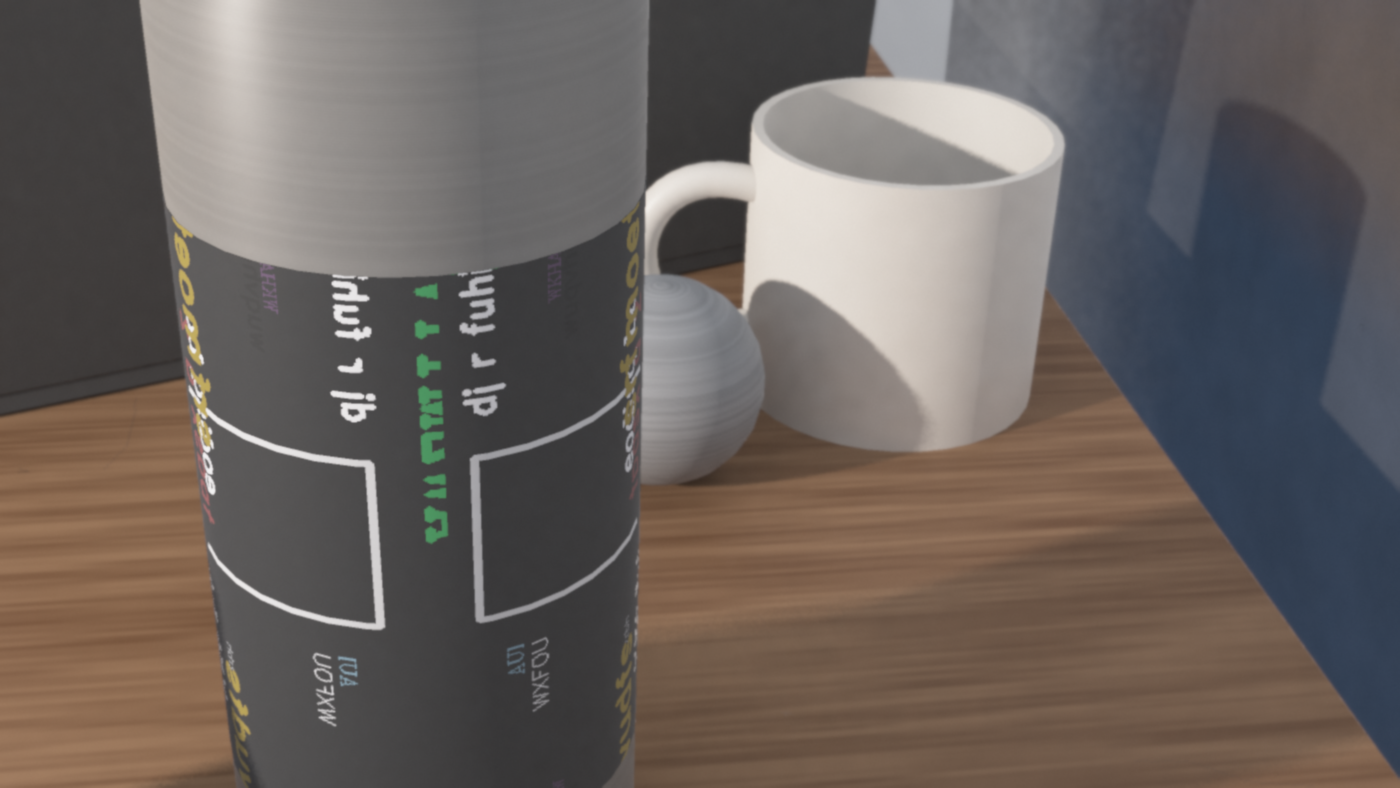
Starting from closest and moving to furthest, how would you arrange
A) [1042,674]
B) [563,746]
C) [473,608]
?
[473,608] < [563,746] < [1042,674]

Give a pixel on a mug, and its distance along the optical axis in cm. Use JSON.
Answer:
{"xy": [889, 264], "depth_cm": 48.1}

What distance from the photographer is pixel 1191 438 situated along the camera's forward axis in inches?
27.79

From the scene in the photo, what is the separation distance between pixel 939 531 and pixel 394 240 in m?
0.253

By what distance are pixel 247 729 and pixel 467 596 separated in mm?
57

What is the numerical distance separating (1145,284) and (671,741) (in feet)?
1.362

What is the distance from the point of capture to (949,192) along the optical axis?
1.545 feet

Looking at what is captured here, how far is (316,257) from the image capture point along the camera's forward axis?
0.832 feet

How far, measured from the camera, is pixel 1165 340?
727 millimetres

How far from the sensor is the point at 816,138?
0.546 meters

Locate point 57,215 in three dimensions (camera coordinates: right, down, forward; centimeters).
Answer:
(-17.3, -4.8, 48.3)

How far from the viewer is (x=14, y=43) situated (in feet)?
1.484

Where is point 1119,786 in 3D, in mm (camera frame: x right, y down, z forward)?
(91, 85, 389)

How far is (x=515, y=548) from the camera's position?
28.3 cm

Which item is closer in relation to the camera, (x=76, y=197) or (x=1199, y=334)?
(x=76, y=197)

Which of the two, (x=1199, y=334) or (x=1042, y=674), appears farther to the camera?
(x=1199, y=334)

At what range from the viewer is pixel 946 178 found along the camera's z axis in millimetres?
555

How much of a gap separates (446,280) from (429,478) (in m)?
0.033
